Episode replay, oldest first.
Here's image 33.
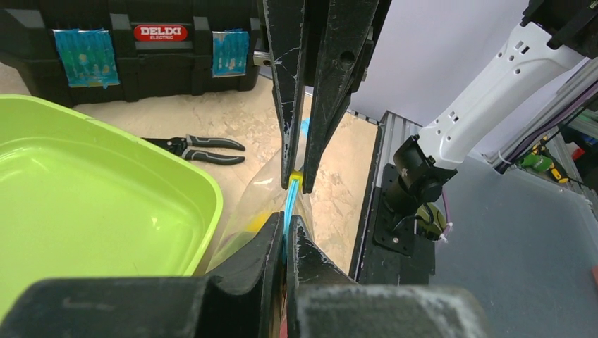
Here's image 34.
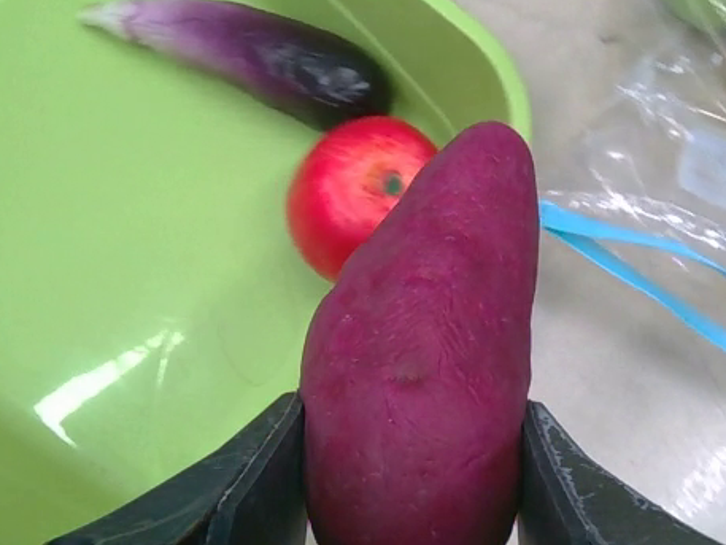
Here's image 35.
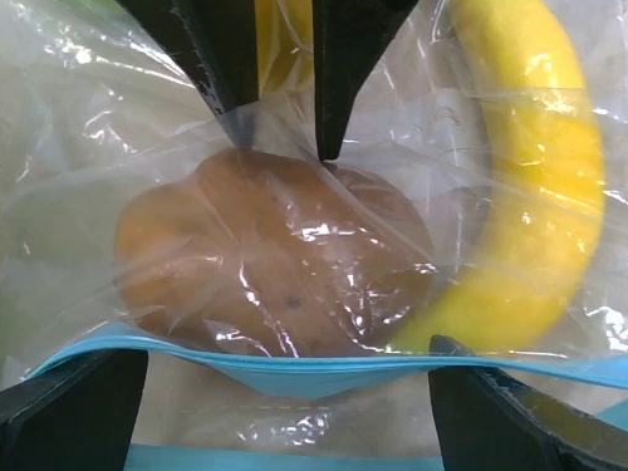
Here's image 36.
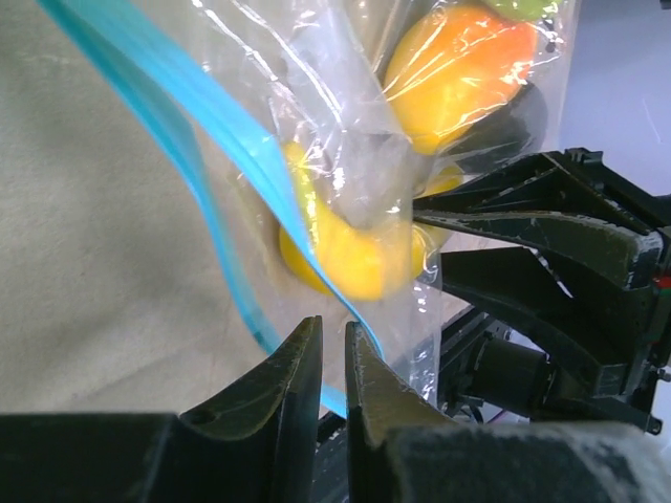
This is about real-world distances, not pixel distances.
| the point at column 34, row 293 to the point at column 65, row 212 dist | 2.4 cm |
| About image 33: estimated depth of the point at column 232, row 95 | 65.5 cm |
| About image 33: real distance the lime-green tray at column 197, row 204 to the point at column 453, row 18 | 58.7 cm |
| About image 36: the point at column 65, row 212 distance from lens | 13.1 cm |
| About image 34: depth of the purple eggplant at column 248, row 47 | 33.5 cm |
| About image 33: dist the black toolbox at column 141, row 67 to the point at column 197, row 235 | 29.5 cm |
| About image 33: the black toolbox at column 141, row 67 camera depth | 49.7 cm |
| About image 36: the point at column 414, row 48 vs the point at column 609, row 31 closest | The point at column 414, row 48 |
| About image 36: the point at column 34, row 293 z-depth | 12.9 cm |
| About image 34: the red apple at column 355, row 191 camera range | 27.8 cm |
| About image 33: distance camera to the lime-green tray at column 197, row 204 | 43.3 cm |
